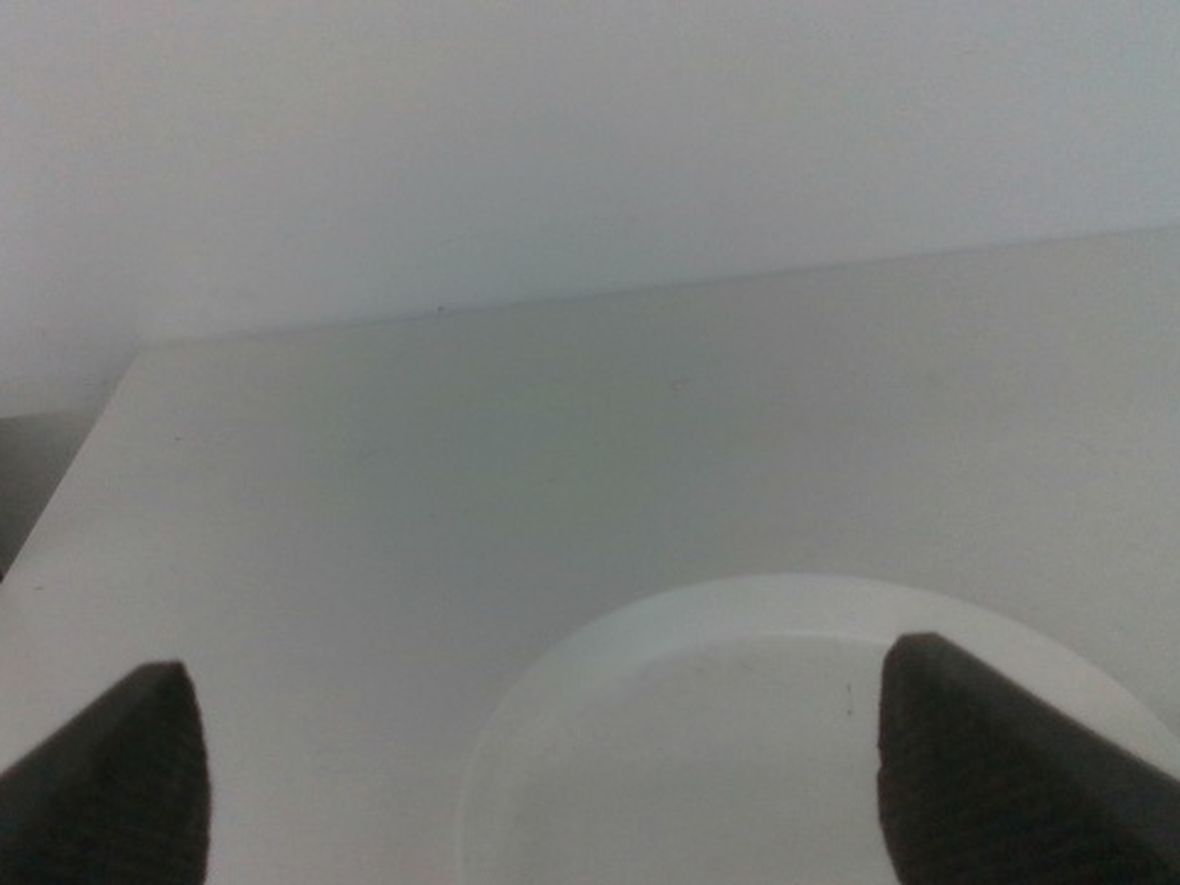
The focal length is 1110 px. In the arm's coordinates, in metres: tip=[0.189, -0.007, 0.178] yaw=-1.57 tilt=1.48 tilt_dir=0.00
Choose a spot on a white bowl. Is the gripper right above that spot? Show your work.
White bowl: pixel (810, 714)
Going straight down, the gripper lands: below the picture
Offset right in the picture ~ 0.071 m
Offset up in the picture ~ 0.164 m
Picture right, in the arm's axes = (cos(yaw), sin(yaw)) = (cos(-1.57), sin(-1.57)) = (0.001, -1.000)
Picture up, in the arm's axes = (-sin(yaw), cos(yaw)) = (1.000, 0.001)
Move = offset right * picture right + offset up * picture up = 0.071 * (0.001, -1.000) + 0.164 * (1.000, 0.001) = (0.164, -0.071) m
Goal = tip + move = (0.189, -0.007) + (0.164, -0.071) = (0.353, -0.078) m
Distance to move = sqrt(0.164**2 + (-0.071)**2) = 0.179 m
Lined up (within 0.02 m)? 0.179 >= 0.02, so no
